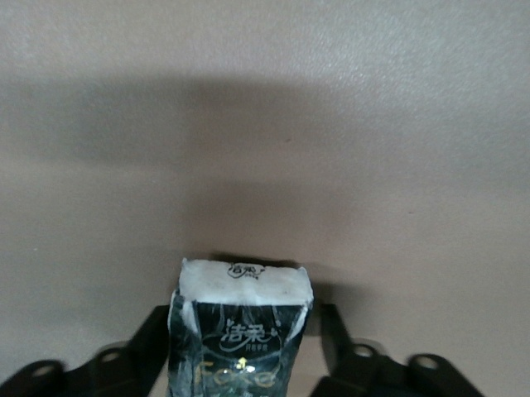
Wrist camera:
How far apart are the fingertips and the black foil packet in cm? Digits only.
5.8
